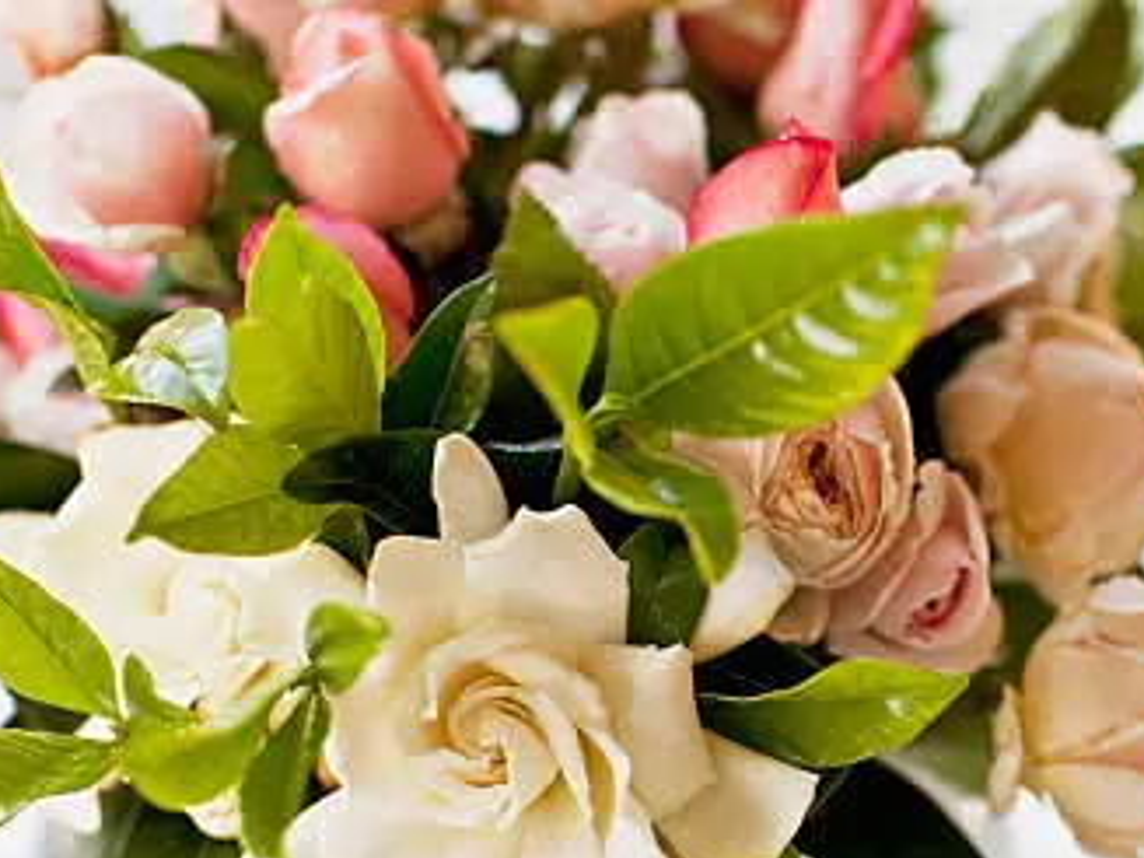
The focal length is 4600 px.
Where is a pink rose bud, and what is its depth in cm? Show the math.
Position in the image: (928, 590)
Opposite edges: (897, 660), (963, 478)
Span in pixels = √((963 - 897)² + (660 - 478)²) = 194 px
True span ≈ 2.9 cm
Distance = focal length · true span / span in pixels = 4600 · 2.9 / 194 = 68.8 cm
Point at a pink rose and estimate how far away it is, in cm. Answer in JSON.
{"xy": [1135, 719], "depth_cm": 70.2}
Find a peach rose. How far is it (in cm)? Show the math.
Position in the image: (1065, 446)
Opposite edges: (1030, 309), (1100, 576)
Span in pixels = √((1100 - 1030)² + (576 - 309)²) = 276 px
True span ≈ 4.3 cm
Distance = focal length · true span / span in pixels = 4600 · 4.3 / 276 = 71.7 cm
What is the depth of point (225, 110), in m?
0.747
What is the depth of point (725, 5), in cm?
76.0
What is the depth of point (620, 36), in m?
0.769
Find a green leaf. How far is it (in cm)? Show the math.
Position in the image: (774, 323)
Opposite edges: (596, 414), (960, 222)
Span in pixels = √((960 - 596)² + (414 - 222)²) = 412 px
True span ≈ 5.5 cm
Distance = focal length · true span / span in pixels = 4600 · 5.5 / 412 = 61.4 cm
